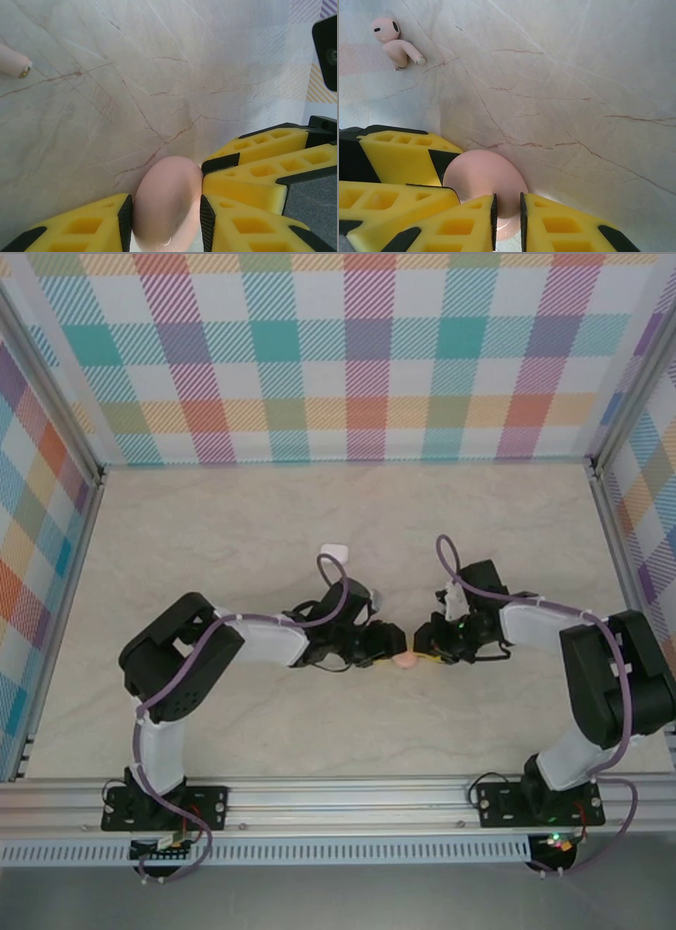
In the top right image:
gripper aperture needed for the whole earbud near column 392, row 38?
Options: 31 millimetres | 124 millimetres | 15 millimetres | 62 millimetres
15 millimetres
